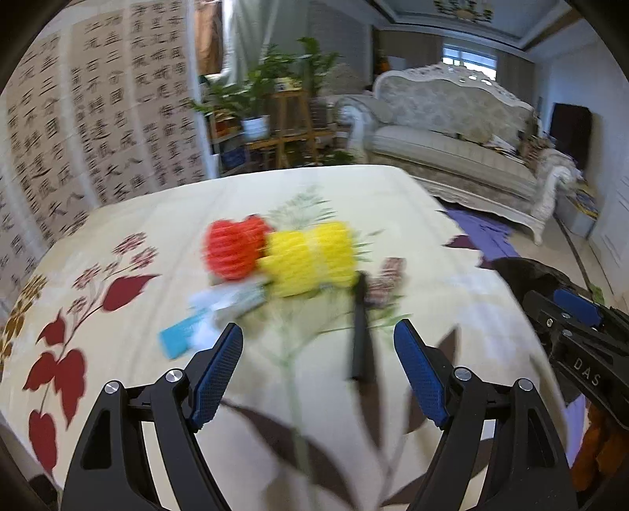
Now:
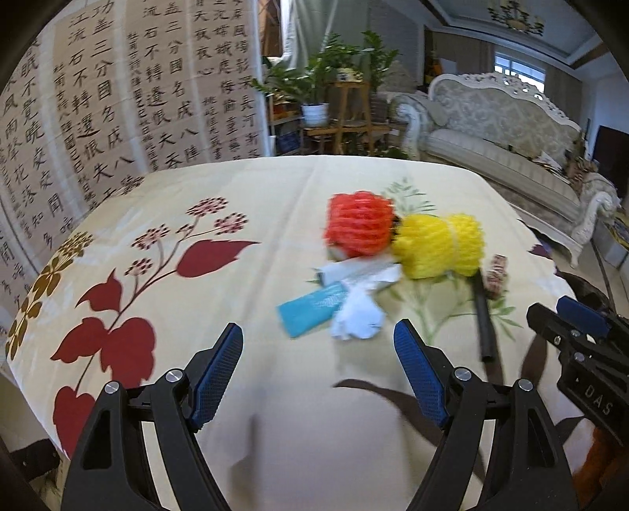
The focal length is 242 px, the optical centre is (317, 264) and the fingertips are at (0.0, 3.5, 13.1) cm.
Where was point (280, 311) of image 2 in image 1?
[163, 337]
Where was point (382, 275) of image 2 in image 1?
[241, 298]
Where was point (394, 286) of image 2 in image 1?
[263, 306]
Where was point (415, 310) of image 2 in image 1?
[278, 329]
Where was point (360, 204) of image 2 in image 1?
[217, 233]
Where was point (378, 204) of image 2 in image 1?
[234, 230]
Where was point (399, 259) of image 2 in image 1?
[269, 278]
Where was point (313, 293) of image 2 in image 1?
[185, 320]
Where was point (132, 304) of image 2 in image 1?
[72, 338]
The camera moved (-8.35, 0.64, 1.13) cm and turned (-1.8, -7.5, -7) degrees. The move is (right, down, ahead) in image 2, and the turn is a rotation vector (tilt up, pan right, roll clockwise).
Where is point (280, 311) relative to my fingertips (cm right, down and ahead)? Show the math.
In image 1: (163, 337)
Lens distortion: too large to triangulate
Estimated depth ≈ 16.1 cm
Right of the camera = (x − centre x) × depth / focal length = (280 − 317) × 16.1 / 242 = -2.5 cm
Down from the camera = (y − centre y) × depth / focal length = (311 − 264) × 16.1 / 242 = 3.1 cm
Offset = (right, down, depth) − fingertips = (-2.5, 3.1, 16.1) − (0.0, 3.5, 13.1) = (-2.5, -0.4, 3.0) cm
Between the fingers? no
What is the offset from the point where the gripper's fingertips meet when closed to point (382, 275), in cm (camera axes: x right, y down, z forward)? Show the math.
In image 1: (241, 298)
Lens distortion: small
Corrected for the turn = (241, 298) rotated by (1.8, 7.5, 7) degrees = (272, 282)
Shift in x = 272 − 382 = -110 px
Pixels from centre = 272 − 317 = -45 px
Depth = (focal length × move right − pixels from centre × move ahead) / shift = (242 × (-8.35) − (-45) × 1.13) / (-110) = (-2020.7 − (-50.85)) / (-110) = -1969.85 / (-110) = 17.9 cm
Right of the camera = (x − centre x) × depth / focal length = (382 − 317) × 17.9 / 242 = 4.8 cm
Down from the camera = (y − centre y) × depth / focal length = (275 − 264) × 17.9 / 242 = 0.8 cm
Offset = (right, down, depth) − fingertips = (4.8, 0.8, 17.9) − (0.0, 3.5, 13.1) = (4.8, -2.7, 4.8) cm
Between the fingers? no
